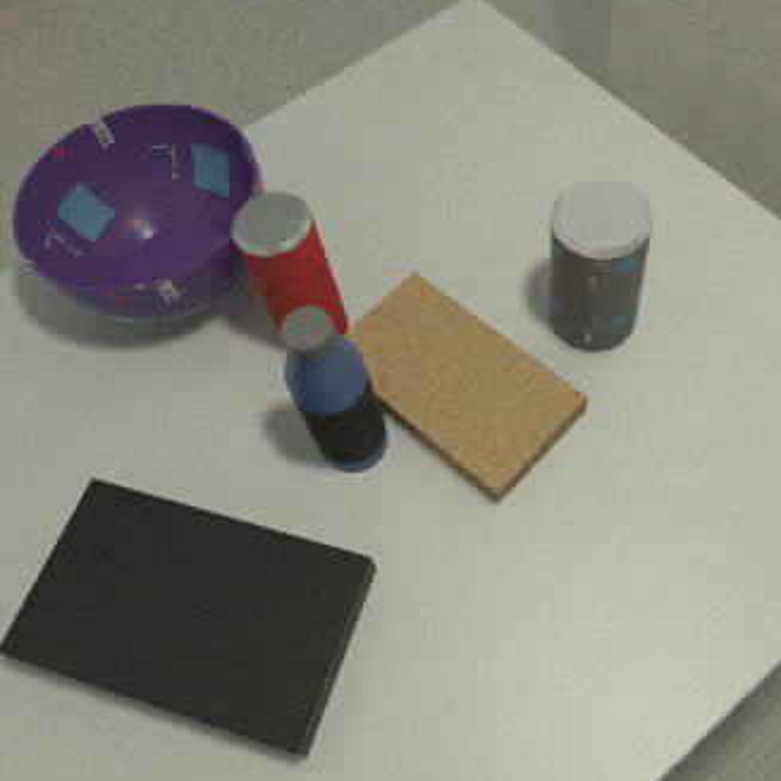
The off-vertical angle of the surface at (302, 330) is 90 degrees.
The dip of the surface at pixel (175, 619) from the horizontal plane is 0 degrees.
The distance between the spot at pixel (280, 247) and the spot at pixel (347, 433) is 12.6 cm.
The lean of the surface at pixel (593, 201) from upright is 90 degrees.
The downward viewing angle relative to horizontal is 60 degrees.
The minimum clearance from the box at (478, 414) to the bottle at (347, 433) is 0.6 cm.
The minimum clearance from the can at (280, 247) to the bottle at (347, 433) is 5.1 cm.
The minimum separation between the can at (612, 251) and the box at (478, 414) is 3.3 cm.
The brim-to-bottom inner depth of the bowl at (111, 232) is 8.8 cm.
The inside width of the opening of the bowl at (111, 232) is 17.3 cm.
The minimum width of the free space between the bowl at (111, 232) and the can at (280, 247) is 1.9 cm.
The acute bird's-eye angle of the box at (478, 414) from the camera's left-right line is 45 degrees.
